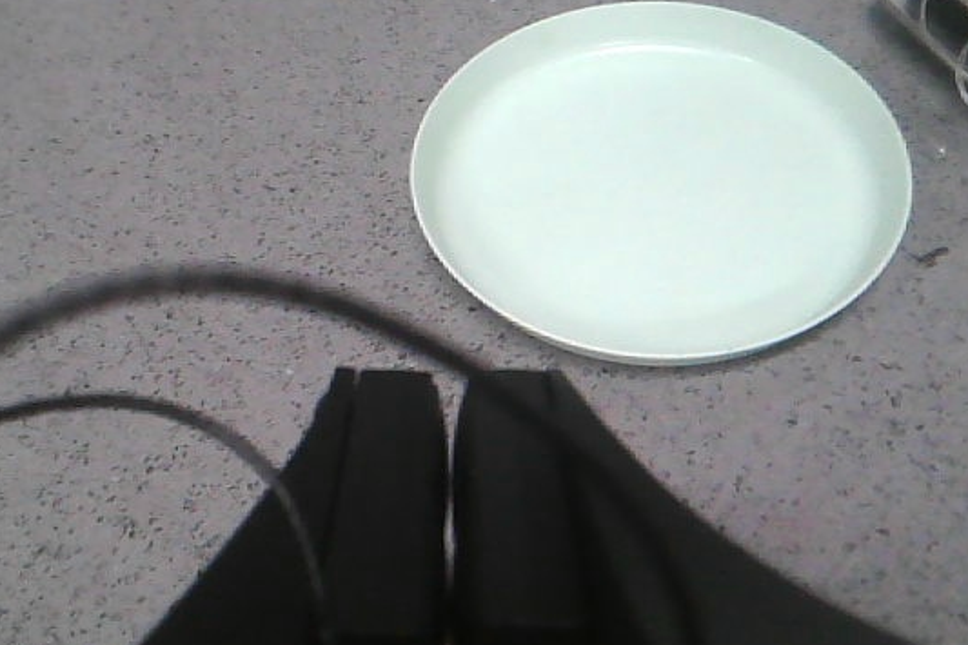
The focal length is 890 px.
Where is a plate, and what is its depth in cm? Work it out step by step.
Position in the image: (661, 182)
Opposite edges: (411, 183), (910, 183)
Size in the image = 910 − 411 = 499 px
Actual size ≈ 17.9 cm
Distance from the camera = focal length × actual size ÷ size in the image = 890 × 17.9 ÷ 499 = 31.9 cm
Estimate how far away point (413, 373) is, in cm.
10.9
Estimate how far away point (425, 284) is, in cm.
33.6
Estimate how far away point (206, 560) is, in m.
0.278
